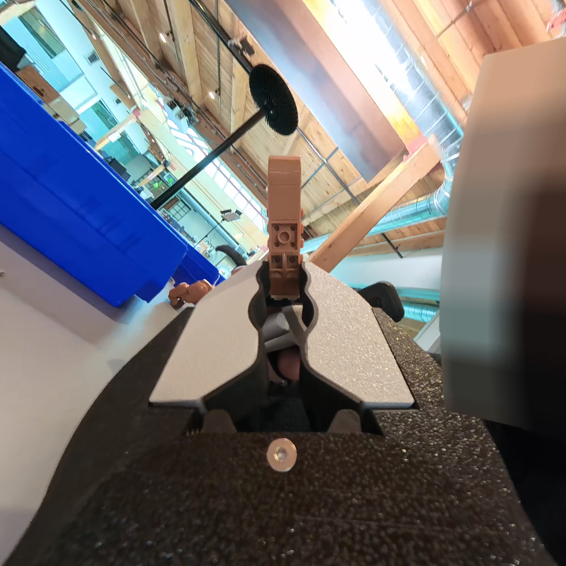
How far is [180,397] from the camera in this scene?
6.3cm

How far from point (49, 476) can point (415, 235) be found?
4.248 meters

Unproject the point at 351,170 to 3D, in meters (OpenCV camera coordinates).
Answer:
(1.069, -1.706, 3.808)

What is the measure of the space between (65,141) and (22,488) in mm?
262

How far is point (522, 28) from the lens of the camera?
62.84 inches

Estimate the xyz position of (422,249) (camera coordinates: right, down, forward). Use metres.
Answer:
(1.987, -0.461, 3.478)

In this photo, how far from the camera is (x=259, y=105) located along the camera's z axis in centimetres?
162.5

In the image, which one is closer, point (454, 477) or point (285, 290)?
point (454, 477)

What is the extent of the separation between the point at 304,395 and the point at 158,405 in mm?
41

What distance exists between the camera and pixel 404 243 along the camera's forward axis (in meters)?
3.878

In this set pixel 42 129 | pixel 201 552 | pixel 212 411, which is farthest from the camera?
pixel 42 129

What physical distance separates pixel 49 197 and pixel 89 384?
0.608 ft

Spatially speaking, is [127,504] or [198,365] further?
[198,365]

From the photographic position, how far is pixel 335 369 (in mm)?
70

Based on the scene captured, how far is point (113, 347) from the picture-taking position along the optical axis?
21.2 cm

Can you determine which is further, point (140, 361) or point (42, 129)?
point (42, 129)

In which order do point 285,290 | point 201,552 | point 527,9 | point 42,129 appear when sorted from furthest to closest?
point 527,9 > point 42,129 > point 285,290 > point 201,552

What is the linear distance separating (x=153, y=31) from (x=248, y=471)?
6.972m

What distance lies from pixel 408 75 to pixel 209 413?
2188 mm

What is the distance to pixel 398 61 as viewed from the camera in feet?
5.138

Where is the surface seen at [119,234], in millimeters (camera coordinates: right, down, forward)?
(-165, -49, 255)

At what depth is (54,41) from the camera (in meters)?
4.841

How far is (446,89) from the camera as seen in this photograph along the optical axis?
159.0 cm
